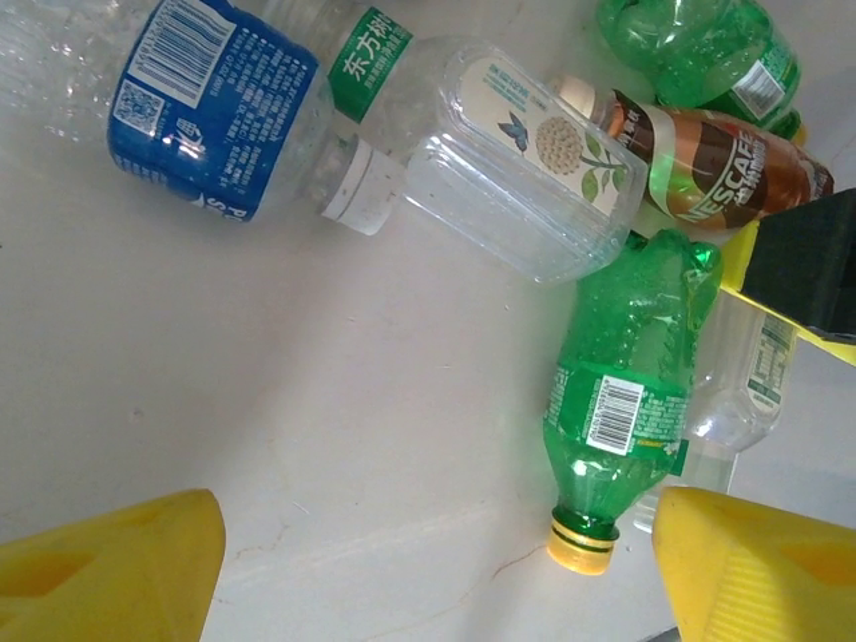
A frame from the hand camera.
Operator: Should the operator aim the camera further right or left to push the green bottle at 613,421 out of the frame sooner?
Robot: left
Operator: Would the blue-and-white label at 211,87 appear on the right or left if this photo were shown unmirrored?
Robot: left
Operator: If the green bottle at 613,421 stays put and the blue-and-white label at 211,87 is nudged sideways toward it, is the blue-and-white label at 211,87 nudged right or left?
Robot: right
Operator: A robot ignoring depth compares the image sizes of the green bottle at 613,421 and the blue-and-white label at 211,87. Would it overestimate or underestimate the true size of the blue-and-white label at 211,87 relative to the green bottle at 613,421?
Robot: overestimate
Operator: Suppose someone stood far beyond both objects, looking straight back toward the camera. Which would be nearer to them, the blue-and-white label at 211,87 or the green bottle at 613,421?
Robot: the green bottle
